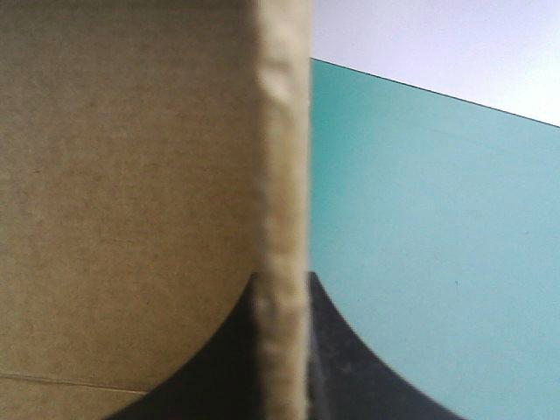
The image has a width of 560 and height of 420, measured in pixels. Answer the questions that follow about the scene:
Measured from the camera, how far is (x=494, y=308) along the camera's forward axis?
0.395 meters

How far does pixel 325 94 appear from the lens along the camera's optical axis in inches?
21.56

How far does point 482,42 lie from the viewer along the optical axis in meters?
0.549

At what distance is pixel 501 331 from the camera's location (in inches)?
15.13

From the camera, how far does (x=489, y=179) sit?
0.460 m

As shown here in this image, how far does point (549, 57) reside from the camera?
20.65 inches

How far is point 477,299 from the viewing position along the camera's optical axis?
400 mm

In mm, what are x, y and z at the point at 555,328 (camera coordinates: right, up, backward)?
(241, -121, -380)

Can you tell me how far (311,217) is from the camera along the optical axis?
465 mm

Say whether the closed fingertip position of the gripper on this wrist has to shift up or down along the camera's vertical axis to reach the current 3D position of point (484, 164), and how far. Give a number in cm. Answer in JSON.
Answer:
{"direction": "up", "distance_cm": 5.9}

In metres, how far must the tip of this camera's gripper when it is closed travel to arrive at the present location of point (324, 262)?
0.322

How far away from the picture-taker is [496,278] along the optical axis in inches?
16.06

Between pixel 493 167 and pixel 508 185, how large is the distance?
2.5 cm

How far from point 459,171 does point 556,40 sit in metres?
0.230

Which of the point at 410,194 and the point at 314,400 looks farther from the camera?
the point at 410,194

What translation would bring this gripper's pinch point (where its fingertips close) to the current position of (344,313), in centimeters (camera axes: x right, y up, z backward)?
(6.0, -8.5, -28.7)

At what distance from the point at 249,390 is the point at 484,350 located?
377 millimetres

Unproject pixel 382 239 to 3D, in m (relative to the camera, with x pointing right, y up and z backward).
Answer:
(0.106, -0.051, -0.441)

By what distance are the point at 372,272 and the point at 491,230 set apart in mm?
126

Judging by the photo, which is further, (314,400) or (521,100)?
(521,100)

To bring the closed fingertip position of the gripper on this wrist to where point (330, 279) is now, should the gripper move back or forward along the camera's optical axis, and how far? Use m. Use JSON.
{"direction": "forward", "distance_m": 0.306}

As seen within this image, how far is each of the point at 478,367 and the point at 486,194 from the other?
0.173 m

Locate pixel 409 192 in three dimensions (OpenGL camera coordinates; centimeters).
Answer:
(14.0, -0.2, -46.4)

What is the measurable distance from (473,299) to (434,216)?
8.9 centimetres
